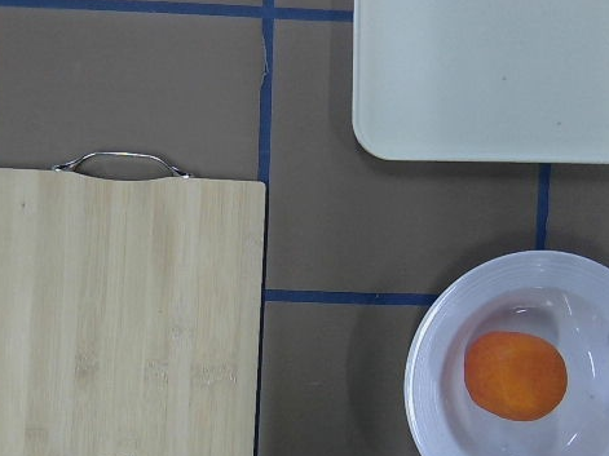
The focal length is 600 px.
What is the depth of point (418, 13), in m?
0.509
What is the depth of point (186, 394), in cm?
49.9
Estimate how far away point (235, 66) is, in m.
0.508
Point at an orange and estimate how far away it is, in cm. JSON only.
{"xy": [513, 370], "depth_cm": 45.3}
